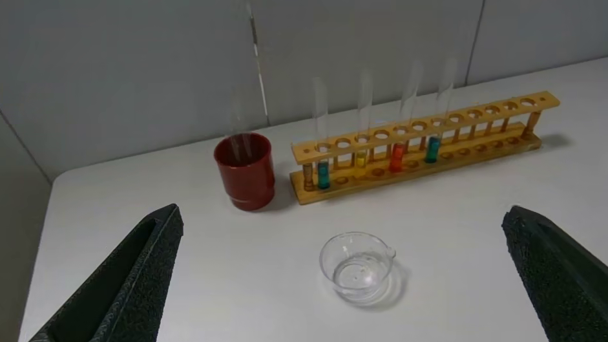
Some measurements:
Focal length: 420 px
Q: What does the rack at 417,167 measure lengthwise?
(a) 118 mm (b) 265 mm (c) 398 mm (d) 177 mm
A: c
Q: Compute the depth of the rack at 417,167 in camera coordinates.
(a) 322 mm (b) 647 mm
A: b
